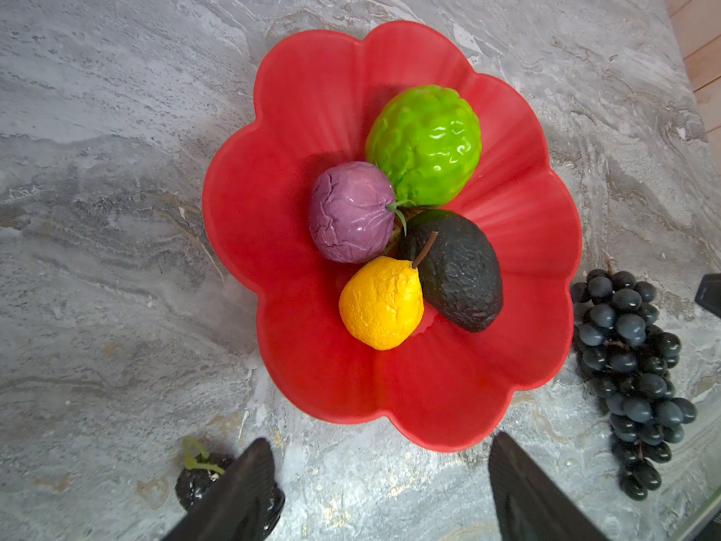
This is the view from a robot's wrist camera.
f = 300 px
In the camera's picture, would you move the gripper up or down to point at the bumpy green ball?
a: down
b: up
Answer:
b
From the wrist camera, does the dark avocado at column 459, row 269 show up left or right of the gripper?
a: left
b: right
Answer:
b
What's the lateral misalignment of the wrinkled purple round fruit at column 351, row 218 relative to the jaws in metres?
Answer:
left 0.014 m
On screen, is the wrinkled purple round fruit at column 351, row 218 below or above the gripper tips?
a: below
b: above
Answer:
b
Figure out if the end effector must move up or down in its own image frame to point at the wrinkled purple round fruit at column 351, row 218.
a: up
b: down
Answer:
a
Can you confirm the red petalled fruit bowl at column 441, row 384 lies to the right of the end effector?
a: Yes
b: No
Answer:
a
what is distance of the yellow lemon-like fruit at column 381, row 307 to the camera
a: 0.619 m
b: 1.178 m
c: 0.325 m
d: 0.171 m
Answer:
d
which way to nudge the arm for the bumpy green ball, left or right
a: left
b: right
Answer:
b
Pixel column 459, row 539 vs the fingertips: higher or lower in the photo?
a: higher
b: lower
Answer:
b
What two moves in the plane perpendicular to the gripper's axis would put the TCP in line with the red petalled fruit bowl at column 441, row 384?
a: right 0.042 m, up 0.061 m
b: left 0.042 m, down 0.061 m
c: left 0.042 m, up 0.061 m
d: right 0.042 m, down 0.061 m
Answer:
d
